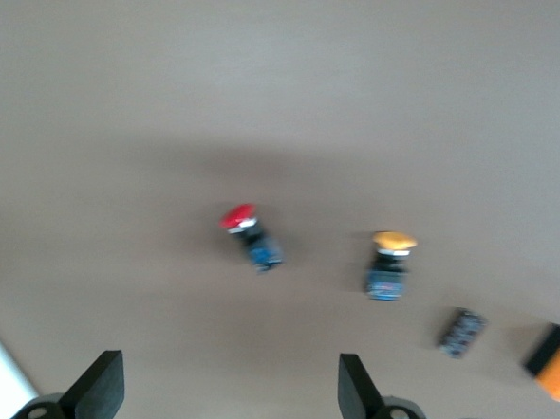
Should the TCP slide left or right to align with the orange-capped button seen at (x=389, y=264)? Pretty sure it's right.
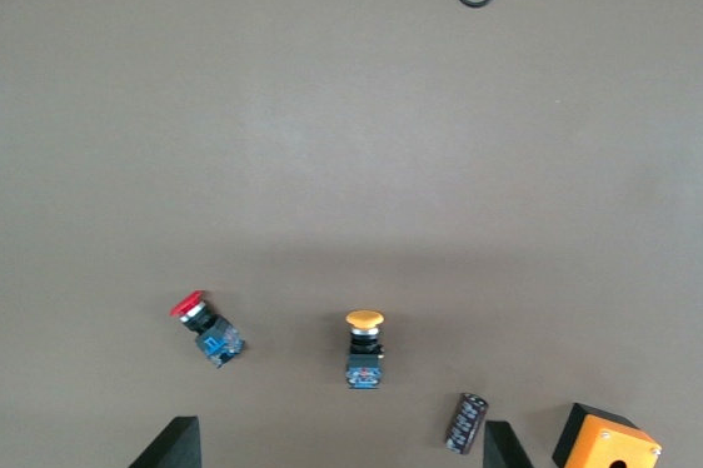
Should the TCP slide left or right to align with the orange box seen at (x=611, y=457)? Pretty sure it's right.
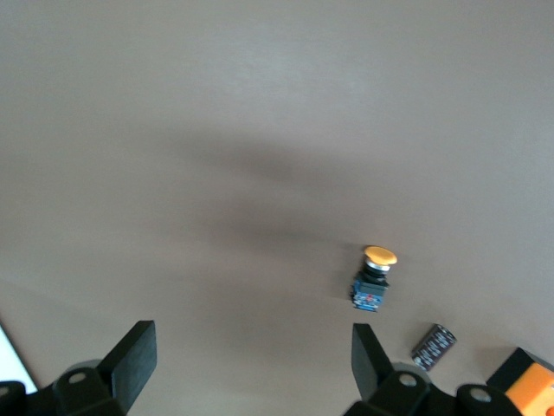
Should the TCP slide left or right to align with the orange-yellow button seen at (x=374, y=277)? Pretty sure it's right.
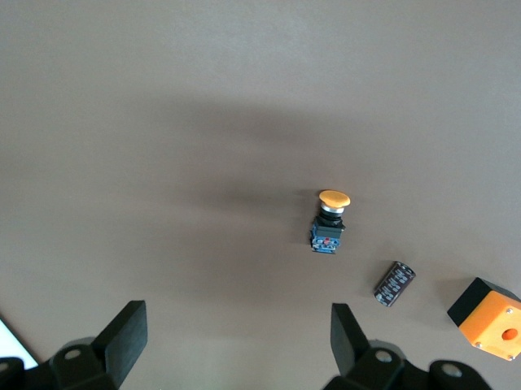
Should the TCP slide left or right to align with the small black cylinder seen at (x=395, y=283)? Pretty sure it's right.
